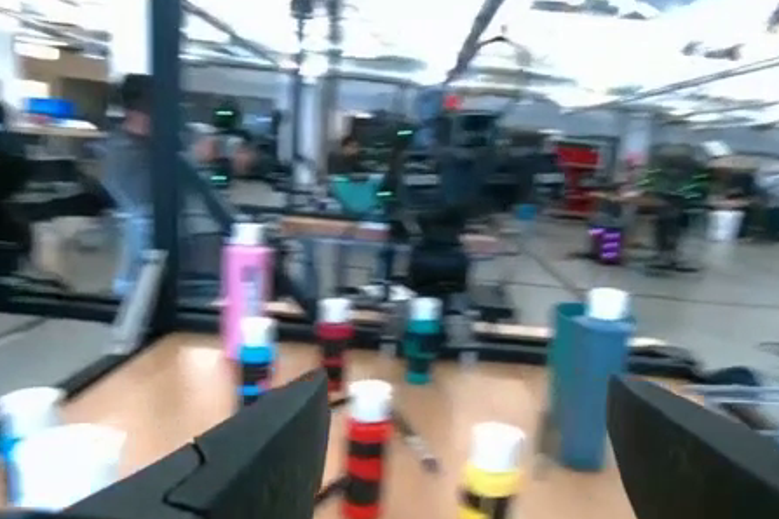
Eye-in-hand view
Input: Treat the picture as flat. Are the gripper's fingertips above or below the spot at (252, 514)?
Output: above
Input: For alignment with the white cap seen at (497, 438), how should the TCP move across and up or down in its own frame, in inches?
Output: right: 1.4, then down: 5.7
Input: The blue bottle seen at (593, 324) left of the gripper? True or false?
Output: false
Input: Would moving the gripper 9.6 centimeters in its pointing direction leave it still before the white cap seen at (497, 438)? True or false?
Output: true
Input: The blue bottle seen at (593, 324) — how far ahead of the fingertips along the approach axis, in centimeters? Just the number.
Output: 35.1
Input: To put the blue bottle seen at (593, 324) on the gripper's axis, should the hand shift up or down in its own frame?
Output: down
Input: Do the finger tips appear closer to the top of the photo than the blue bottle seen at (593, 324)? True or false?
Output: false
